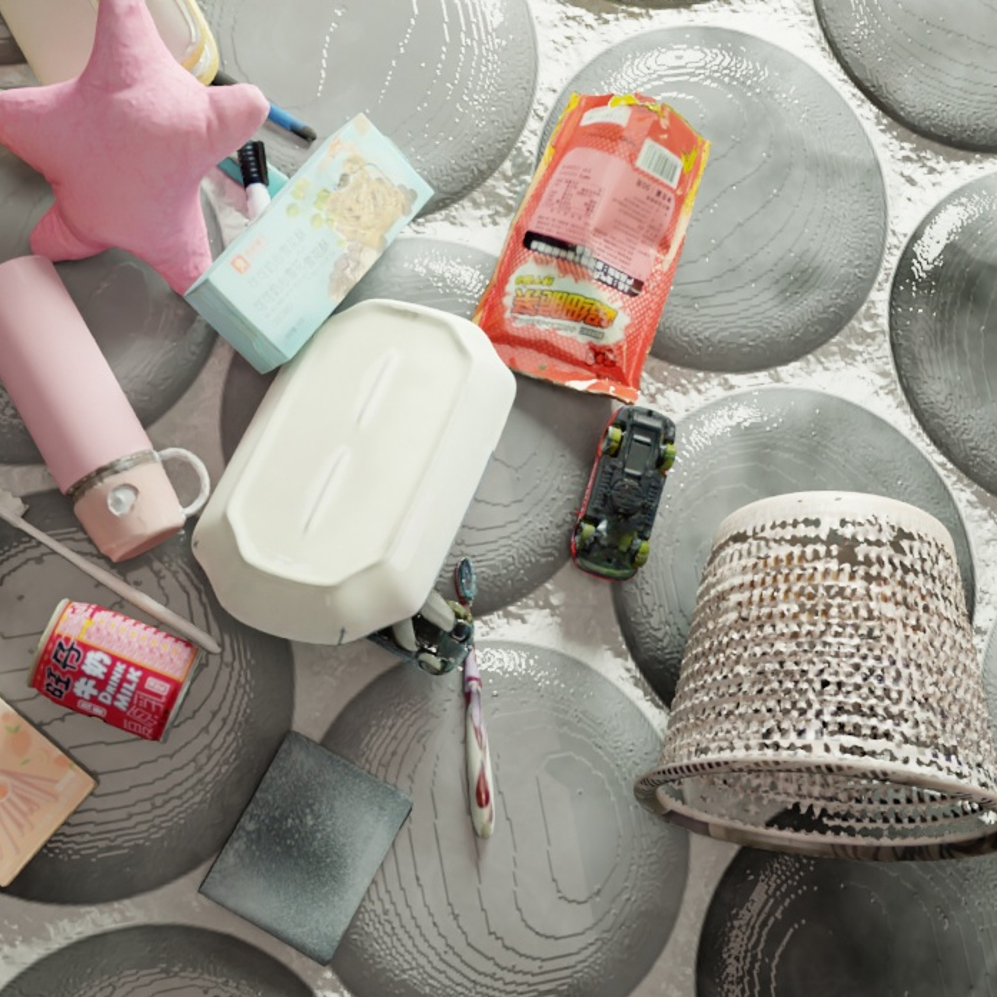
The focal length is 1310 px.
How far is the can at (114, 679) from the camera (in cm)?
82.2
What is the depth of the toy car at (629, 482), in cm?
90.1
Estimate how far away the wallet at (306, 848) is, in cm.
84.7
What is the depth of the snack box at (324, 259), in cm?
87.3
